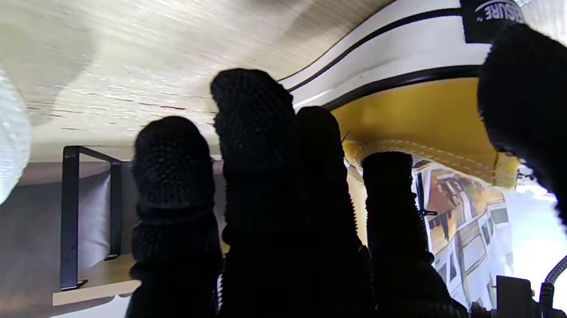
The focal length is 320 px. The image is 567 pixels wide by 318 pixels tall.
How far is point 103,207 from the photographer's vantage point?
561 millimetres

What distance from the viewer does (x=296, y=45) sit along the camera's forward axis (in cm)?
14.5

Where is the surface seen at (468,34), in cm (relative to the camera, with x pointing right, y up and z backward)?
(6.0, 4.1, -9.7)

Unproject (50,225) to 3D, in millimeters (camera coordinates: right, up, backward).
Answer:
(-347, -98, -517)

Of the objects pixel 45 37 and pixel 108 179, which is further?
pixel 108 179

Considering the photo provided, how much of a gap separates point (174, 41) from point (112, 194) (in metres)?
0.505

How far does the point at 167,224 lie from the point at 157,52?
8.3 centimetres

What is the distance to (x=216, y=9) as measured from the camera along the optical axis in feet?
0.366

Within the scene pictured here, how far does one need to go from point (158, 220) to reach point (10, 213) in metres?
0.527

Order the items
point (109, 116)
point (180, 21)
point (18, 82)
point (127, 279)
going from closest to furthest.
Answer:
point (180, 21) → point (18, 82) → point (109, 116) → point (127, 279)

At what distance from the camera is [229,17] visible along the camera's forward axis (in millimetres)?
118

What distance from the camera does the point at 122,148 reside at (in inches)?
16.06

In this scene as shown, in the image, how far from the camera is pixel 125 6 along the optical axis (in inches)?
4.19

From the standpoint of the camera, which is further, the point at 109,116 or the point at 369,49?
the point at 109,116

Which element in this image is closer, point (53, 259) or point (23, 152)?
point (23, 152)

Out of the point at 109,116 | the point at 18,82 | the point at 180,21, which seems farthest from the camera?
the point at 109,116

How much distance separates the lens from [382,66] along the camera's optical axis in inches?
4.43

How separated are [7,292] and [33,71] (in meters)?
0.477

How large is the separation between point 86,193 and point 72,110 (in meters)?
0.382

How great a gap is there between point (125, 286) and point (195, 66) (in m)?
0.342

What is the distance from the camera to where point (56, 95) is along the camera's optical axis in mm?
189

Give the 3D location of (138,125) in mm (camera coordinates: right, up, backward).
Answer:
(-125, 29, -289)

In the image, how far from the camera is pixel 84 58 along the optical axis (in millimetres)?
144
